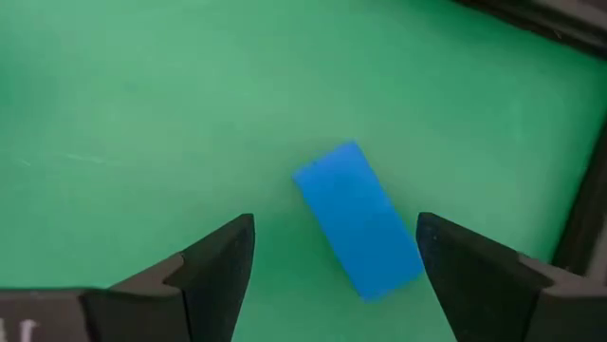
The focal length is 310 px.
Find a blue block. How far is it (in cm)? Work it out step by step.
Pixel: (372, 242)
Edges: (324, 157), (397, 287)
Span in pixels = sqrt((397 - 324)^2 + (287 - 157)^2) = 149 px
Real span ≈ 6.0 cm
Depth = focal length * real span / span in pixels = 310 * 6.0 / 149 = 12.5 cm
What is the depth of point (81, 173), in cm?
13.8
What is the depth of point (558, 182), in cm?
12.7
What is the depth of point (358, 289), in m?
0.123
